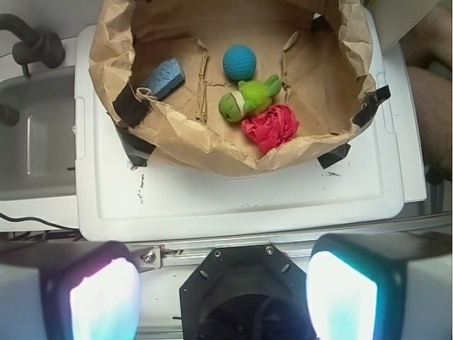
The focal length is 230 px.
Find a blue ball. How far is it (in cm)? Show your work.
Location: (240, 61)
Opposite edges: (236, 45), (242, 79)
Size in pixels = √((242 − 236)² + (79 − 45)²) = 35 px
Physical size ≈ 3.9 cm
Distance = focal length × physical size / size in pixels = 230 × 3.9 / 35 = 25.6 cm
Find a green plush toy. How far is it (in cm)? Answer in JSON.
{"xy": [245, 98], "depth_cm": 26.4}
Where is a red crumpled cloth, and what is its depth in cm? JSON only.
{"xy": [271, 126], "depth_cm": 25.7}
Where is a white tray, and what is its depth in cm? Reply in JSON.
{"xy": [233, 198], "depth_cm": 28.5}
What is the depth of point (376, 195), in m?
0.28
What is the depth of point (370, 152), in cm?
28.5
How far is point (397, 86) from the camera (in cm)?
29.1
